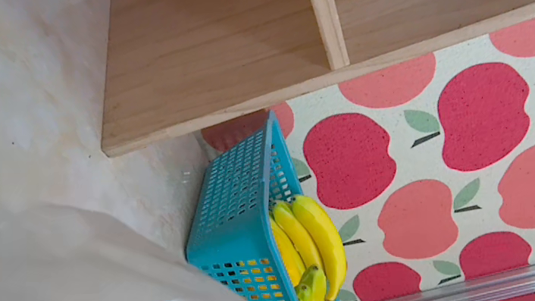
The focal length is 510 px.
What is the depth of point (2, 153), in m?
0.31
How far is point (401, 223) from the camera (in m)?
0.89
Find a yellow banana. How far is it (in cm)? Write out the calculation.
Position in the image: (306, 208)
Opposite edges: (304, 195), (341, 286)
Apparent size = √((341 - 304)² + (286 - 195)²) = 98 px
Physical size ≈ 14.3 cm
Depth = focal length × physical size / apparent size = 510 × 14.3 / 98 = 74.4 cm
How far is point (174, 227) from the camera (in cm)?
53.4
